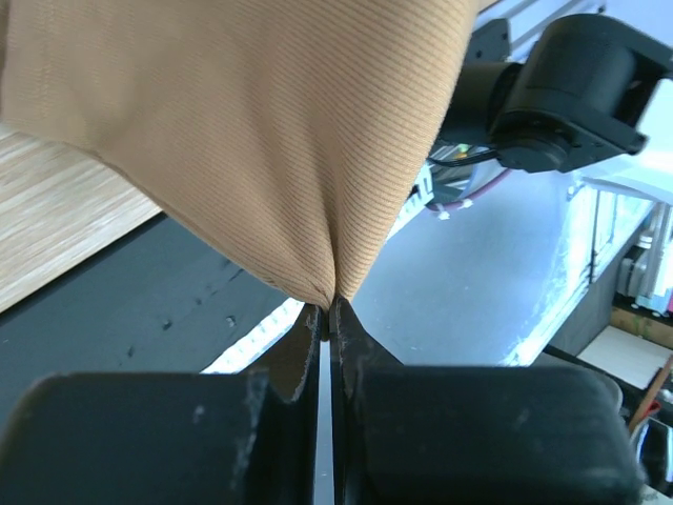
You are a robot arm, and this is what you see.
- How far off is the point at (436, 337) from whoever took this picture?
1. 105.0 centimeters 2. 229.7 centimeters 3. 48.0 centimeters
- 3
